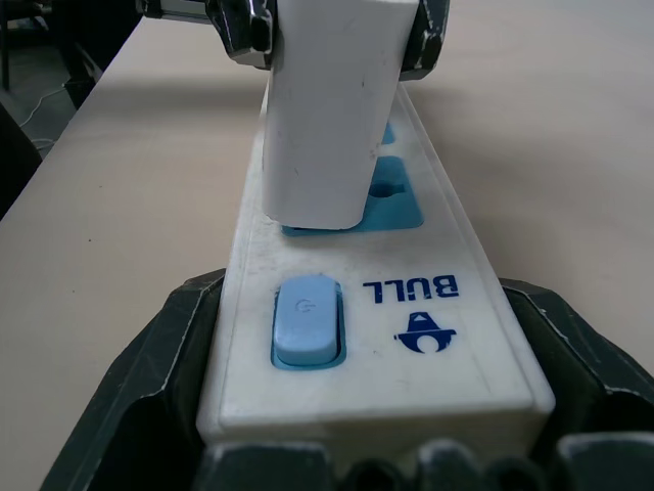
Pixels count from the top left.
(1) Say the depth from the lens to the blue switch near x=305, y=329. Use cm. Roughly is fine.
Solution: 7cm.
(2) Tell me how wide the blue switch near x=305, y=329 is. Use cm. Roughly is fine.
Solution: 1cm.
